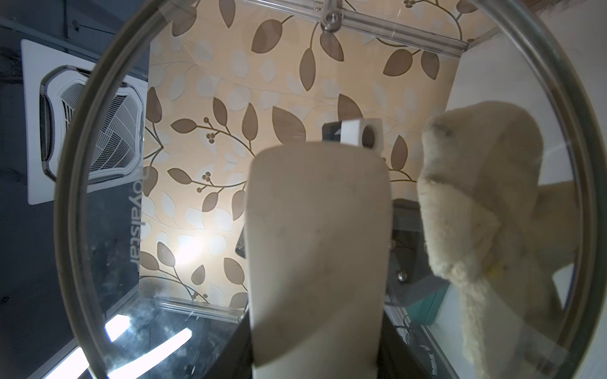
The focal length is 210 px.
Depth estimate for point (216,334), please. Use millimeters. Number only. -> 745
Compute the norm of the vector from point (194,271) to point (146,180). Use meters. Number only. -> 0.349
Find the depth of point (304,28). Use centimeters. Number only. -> 63.7
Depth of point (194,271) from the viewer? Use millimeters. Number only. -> 797
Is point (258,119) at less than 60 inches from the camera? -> Yes.
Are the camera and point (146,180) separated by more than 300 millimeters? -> Yes.
